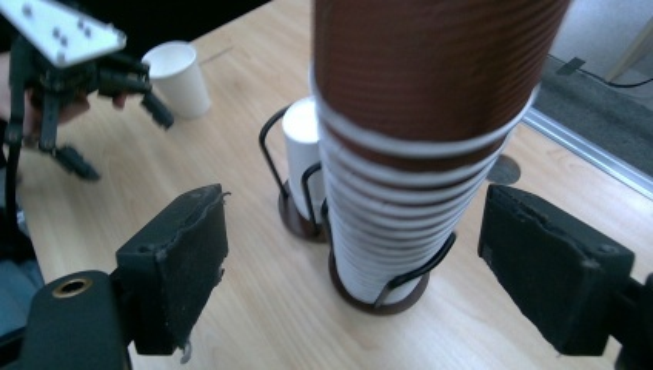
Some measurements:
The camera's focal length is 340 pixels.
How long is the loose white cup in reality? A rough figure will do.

approx. 4 inches

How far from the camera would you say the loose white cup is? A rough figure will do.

approx. 18 inches

